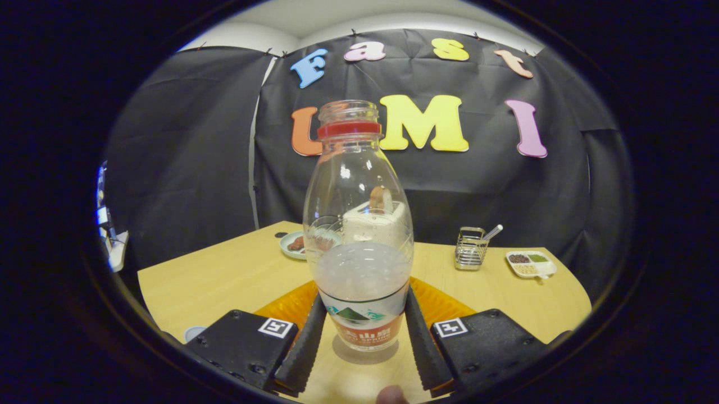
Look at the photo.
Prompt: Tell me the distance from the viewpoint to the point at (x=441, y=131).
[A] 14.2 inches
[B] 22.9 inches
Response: B

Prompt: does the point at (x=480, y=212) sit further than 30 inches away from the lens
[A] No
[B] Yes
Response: A

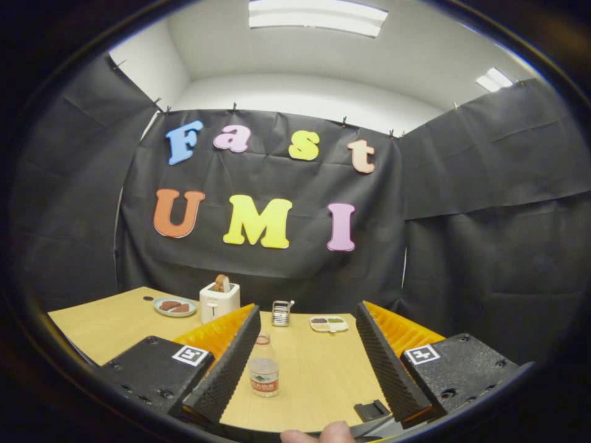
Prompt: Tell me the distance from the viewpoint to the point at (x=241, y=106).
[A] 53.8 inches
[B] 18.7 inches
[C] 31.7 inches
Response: A

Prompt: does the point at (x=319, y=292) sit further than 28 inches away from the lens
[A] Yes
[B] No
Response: A

